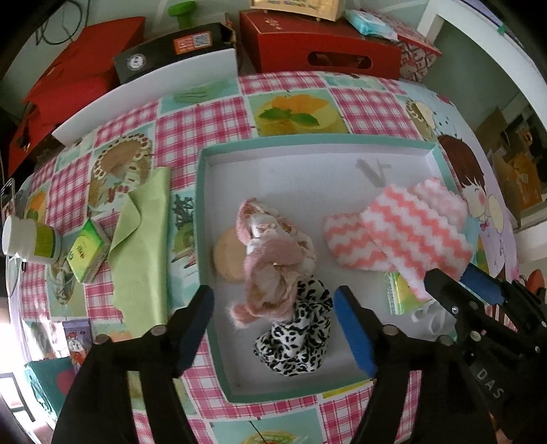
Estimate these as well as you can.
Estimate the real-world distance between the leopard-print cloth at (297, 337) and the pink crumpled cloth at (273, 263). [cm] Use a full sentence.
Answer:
The 3D distance between the leopard-print cloth at (297, 337) and the pink crumpled cloth at (273, 263) comes to 5cm.
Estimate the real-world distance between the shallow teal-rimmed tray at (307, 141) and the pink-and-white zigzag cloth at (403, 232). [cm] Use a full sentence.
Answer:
The 3D distance between the shallow teal-rimmed tray at (307, 141) and the pink-and-white zigzag cloth at (403, 232) comes to 13cm.
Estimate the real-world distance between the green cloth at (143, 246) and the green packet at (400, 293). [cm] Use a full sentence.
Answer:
The 3D distance between the green cloth at (143, 246) and the green packet at (400, 293) comes to 25cm.
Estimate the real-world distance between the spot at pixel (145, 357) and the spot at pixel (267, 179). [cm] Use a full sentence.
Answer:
The 3D distance between the spot at pixel (145, 357) and the spot at pixel (267, 179) comes to 18cm.
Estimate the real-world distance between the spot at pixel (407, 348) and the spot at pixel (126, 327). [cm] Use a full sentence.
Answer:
The 3D distance between the spot at pixel (407, 348) and the spot at pixel (126, 327) comes to 24cm.
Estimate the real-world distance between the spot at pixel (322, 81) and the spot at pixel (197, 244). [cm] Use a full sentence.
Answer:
The 3D distance between the spot at pixel (322, 81) and the spot at pixel (197, 244) comes to 29cm.
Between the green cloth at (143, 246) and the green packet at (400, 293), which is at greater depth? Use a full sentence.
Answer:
Of the green cloth at (143, 246) and the green packet at (400, 293), the one with the larger depth is the green cloth.
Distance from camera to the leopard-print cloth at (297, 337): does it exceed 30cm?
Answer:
No
